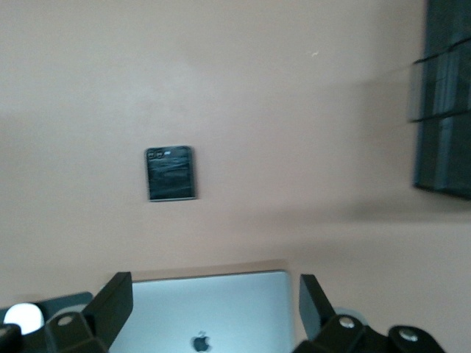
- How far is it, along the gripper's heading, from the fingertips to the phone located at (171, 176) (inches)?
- Approximately 11.3 in
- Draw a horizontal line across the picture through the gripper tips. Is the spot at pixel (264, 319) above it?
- No
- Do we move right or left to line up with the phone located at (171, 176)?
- Left
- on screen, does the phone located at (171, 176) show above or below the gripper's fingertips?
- Above
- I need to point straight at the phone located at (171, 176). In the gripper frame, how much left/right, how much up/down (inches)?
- Left 3.5 in / up 1.2 in
